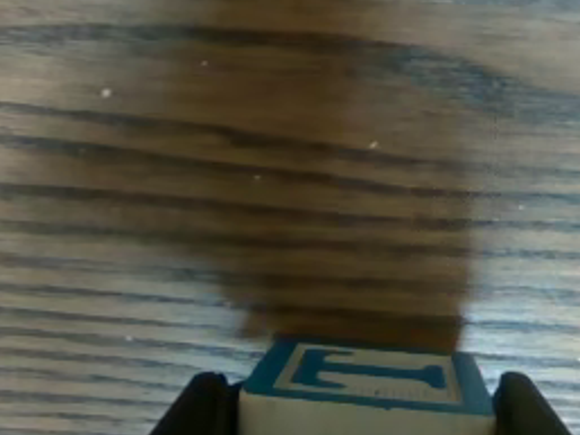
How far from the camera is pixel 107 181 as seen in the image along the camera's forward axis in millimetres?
109

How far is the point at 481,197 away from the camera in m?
0.105

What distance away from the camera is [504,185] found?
0.341 ft

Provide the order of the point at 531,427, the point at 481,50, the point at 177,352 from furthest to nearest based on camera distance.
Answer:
the point at 177,352 → the point at 481,50 → the point at 531,427

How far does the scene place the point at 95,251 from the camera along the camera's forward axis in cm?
11.3

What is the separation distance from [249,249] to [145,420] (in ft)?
0.117

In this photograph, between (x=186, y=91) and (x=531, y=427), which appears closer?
(x=531, y=427)

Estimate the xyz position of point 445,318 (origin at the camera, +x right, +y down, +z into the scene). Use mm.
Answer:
(24, 16, 113)

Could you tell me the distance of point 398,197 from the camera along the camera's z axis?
106 mm

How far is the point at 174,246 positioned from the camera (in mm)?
112

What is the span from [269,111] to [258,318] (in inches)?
1.30

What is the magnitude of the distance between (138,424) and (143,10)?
0.220 feet

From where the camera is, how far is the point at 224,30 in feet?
0.324

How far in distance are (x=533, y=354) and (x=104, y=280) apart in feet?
0.221

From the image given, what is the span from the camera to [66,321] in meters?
0.118

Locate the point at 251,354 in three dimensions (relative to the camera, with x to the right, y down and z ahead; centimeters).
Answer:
(-0.6, 2.1, 11.8)

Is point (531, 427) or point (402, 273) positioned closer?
point (531, 427)

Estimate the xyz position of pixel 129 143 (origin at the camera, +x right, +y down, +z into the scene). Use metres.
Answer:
(-0.023, -0.011, 0.106)

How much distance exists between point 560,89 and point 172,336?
0.227ft

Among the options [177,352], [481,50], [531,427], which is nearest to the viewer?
[531,427]

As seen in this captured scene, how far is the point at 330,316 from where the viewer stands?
0.375ft
